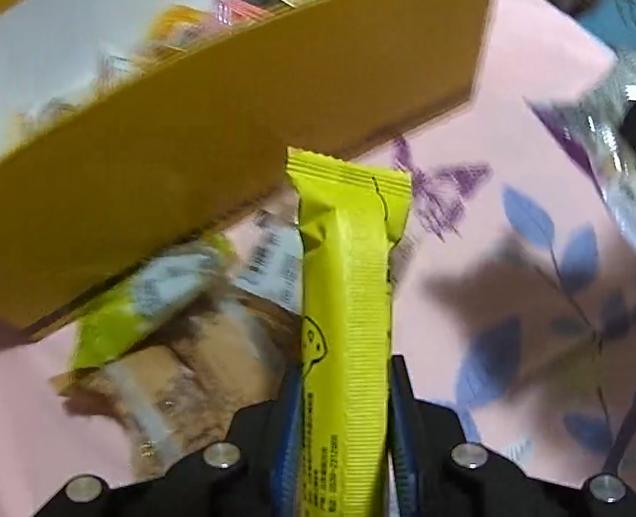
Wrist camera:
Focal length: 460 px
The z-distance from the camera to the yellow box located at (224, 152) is 211 mm.
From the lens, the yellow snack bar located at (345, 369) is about 102 mm away.
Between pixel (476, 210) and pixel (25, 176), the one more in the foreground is pixel (25, 176).
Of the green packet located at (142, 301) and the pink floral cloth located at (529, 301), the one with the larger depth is the pink floral cloth.
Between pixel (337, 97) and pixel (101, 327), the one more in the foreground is pixel (101, 327).
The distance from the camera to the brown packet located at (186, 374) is 198 mm.
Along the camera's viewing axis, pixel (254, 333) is 205 mm out.
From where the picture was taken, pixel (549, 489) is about 69 mm away.
